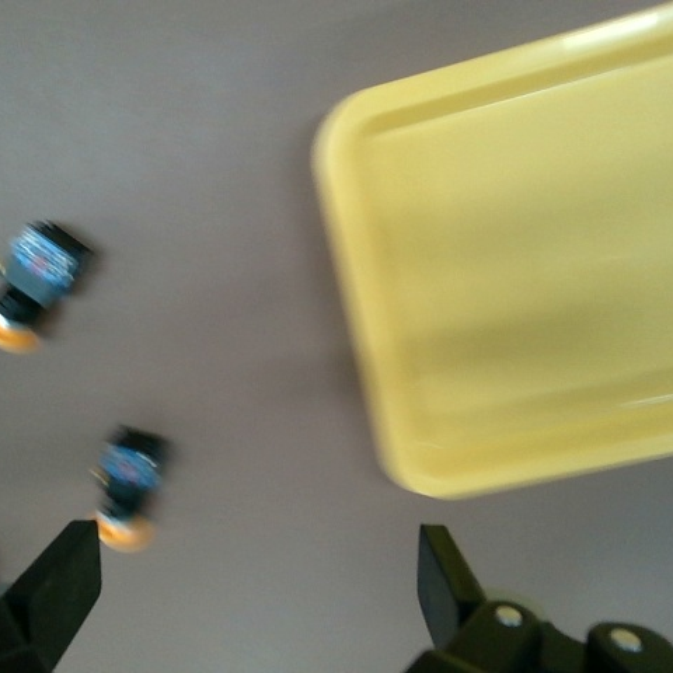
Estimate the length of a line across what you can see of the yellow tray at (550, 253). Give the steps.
Real span ≈ 26.4 cm
Edge pixels: (521, 46), (607, 467)
Span in the image = √((607 - 521)² + (467 - 46)²) = 430 px
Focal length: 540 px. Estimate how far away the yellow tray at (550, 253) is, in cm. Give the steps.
Distance = focal length × real span / span in the image = 540 × 26.4 / 430 = 33.2 cm
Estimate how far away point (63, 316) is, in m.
0.365
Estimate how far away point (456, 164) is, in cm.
32.5
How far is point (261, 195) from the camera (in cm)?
33.5
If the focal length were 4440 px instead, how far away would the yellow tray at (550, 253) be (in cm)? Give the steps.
Distance = focal length × real span / span in the image = 4440 × 26.4 / 430 = 272.6 cm
